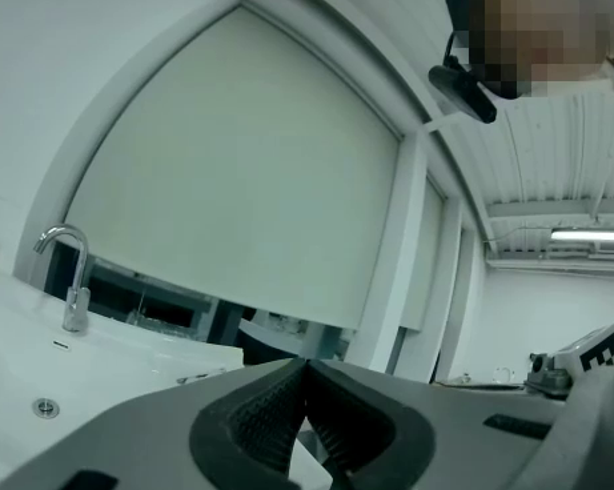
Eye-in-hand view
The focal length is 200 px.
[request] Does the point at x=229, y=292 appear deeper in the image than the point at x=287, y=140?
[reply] No.
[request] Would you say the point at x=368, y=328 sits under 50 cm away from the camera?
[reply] No.
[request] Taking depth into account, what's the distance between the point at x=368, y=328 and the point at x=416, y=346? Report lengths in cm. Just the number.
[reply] 112.6
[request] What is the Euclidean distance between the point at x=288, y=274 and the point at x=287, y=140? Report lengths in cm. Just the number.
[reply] 67.9
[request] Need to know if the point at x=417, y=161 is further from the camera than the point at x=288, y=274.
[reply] Yes.
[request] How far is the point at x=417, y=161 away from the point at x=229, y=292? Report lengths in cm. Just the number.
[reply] 165.9
